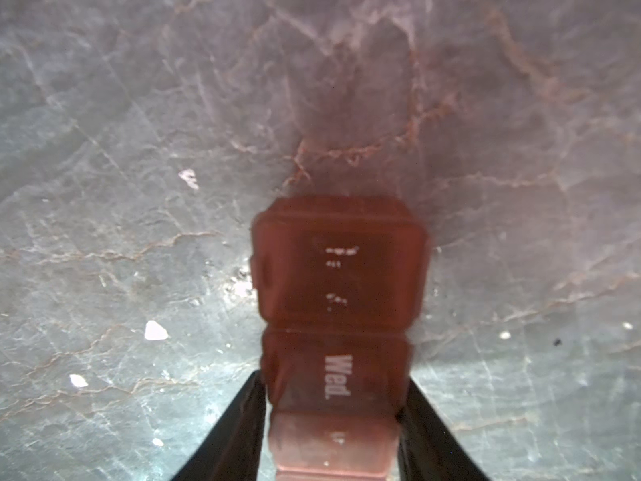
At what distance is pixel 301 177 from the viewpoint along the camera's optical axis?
0.077 metres

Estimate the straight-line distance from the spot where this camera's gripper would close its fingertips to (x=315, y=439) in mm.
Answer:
16

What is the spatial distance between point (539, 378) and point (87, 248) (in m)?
0.165

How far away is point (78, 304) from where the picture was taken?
3.98 inches

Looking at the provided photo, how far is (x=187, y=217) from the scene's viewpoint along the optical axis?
0.277 ft

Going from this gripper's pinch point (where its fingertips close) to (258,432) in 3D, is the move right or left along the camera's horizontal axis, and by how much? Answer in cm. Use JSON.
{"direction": "left", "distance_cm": 2.0}

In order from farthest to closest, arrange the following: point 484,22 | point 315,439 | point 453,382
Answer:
point 453,382 > point 315,439 > point 484,22

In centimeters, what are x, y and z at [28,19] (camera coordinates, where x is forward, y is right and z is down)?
(6.7, -7.2, -5.1)

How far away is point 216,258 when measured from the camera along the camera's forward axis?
8.9cm

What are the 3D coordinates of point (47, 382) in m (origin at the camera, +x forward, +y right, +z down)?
(0.119, -0.117, 0.057)

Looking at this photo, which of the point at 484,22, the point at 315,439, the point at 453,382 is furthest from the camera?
the point at 453,382

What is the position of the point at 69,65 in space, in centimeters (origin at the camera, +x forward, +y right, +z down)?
(7.0, -6.5, -4.3)

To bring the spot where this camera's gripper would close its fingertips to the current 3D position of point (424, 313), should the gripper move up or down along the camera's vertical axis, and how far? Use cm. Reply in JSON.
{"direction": "up", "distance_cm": 2.5}

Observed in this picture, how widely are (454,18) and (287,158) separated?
0.164 feet

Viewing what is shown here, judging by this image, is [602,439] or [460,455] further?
[602,439]

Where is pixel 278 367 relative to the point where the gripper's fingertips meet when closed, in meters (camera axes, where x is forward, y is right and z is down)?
(-0.022, -0.012, -0.016)

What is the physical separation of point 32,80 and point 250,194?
0.206ft

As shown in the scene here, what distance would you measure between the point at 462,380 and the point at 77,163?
145 millimetres

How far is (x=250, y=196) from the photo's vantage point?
80 millimetres

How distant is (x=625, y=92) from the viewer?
0.063 meters

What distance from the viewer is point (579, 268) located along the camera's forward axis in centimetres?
8.2

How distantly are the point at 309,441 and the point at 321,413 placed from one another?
0.012 meters

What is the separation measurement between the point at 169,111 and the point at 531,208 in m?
0.104

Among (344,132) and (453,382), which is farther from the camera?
(453,382)

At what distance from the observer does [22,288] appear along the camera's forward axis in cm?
10.0

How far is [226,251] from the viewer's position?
88mm
